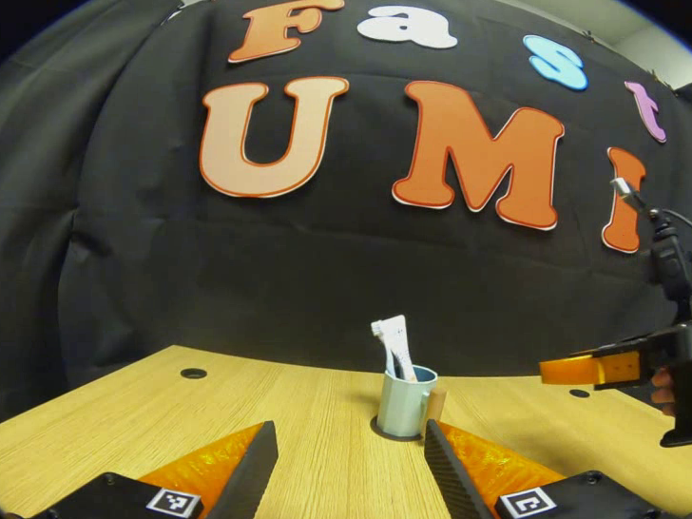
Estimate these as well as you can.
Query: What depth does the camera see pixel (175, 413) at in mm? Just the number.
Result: 370
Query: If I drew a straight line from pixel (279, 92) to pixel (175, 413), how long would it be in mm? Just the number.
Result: 738
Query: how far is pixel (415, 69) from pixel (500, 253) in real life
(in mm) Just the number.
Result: 502
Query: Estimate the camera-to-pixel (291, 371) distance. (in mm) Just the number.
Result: 615
